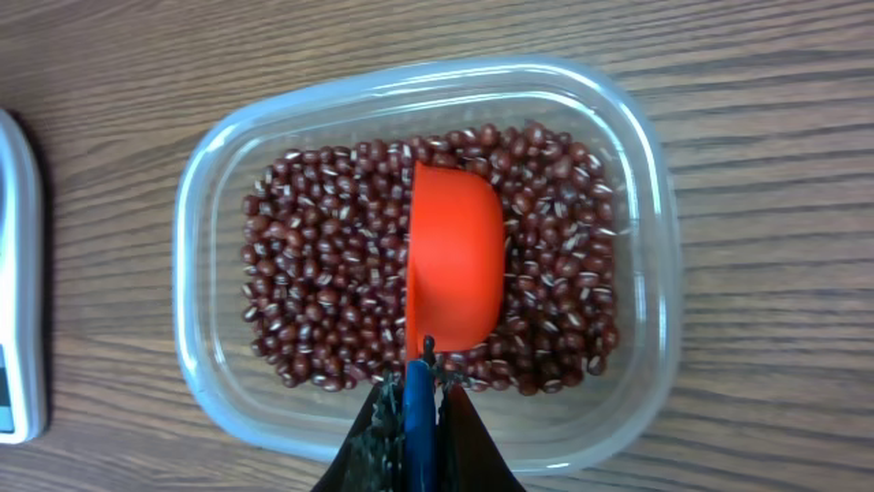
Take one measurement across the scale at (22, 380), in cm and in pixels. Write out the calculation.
True size ~ 18.8 cm
Edge pixels: (23, 133), (23, 442)
Size in the image = 442 - 133 = 309 px
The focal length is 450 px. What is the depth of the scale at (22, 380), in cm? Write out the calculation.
Distance from the camera = focal length * true size / size in the image = 450 * 18.8 / 309 = 27.4 cm
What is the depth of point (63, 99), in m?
0.284
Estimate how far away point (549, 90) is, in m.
0.129
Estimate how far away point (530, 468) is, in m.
0.180
